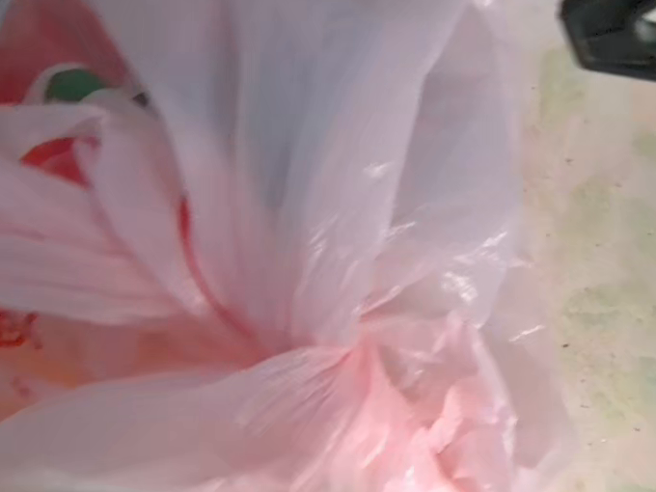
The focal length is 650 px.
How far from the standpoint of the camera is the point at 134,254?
0.529ft

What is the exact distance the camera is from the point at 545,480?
0.304 m

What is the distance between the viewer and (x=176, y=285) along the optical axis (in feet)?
0.516

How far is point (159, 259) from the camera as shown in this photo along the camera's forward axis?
0.159 metres

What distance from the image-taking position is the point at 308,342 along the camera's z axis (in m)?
0.148

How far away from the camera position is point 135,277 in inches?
6.39

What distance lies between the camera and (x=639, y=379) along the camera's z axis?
32.5 cm

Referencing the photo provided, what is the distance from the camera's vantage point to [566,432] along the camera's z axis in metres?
0.312

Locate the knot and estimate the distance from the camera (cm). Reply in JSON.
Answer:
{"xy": [371, 374], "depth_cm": 14.7}
